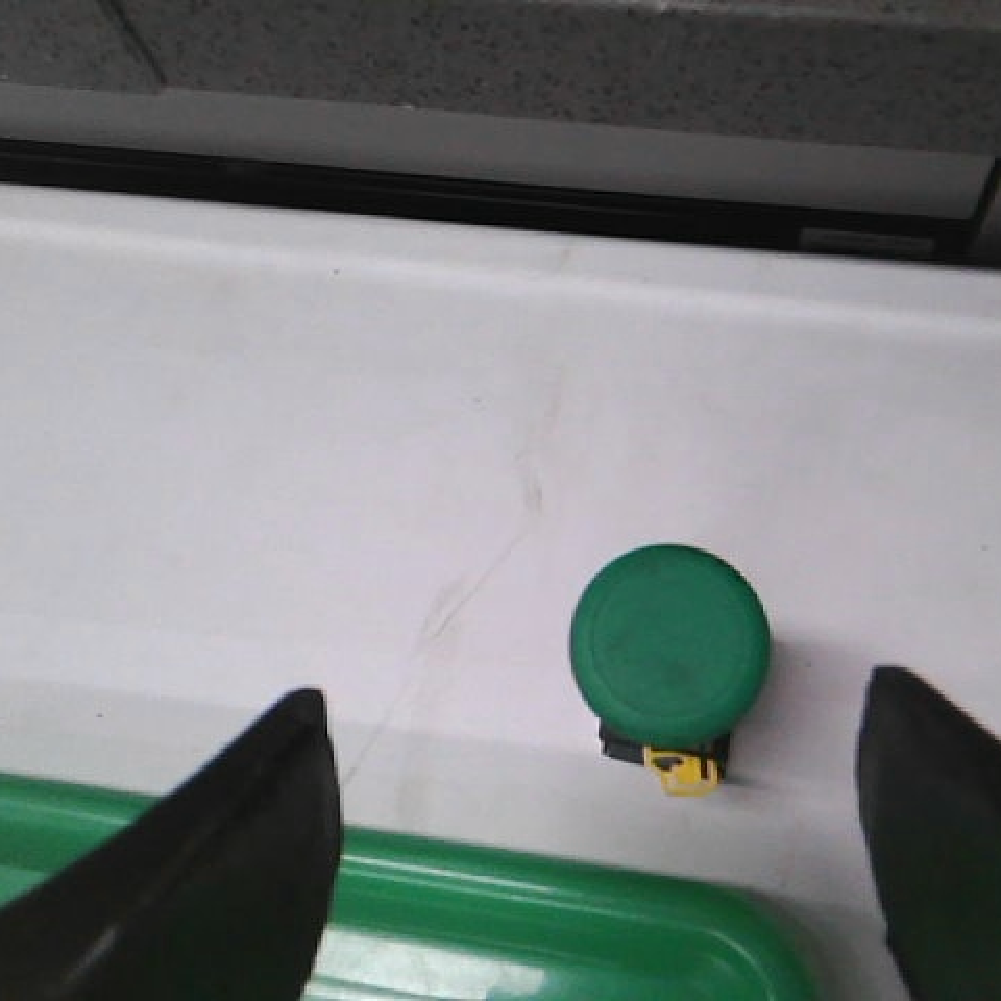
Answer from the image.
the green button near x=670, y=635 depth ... 7in
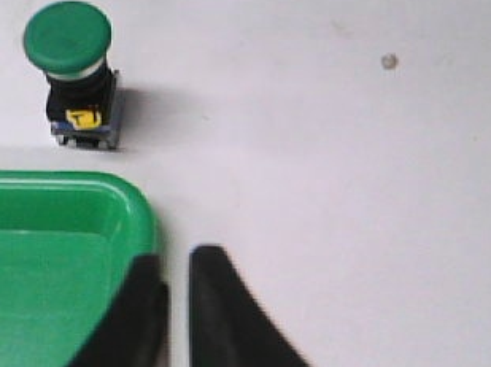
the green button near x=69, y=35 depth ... 13in
